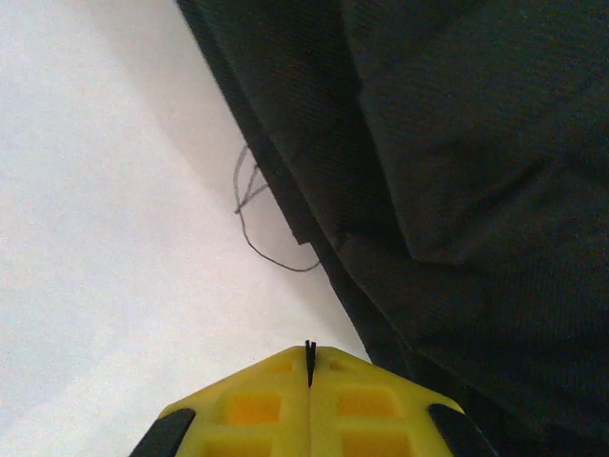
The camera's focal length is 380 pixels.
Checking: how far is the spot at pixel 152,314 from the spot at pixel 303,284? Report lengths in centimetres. 5.9
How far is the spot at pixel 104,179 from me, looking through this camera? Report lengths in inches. 5.4
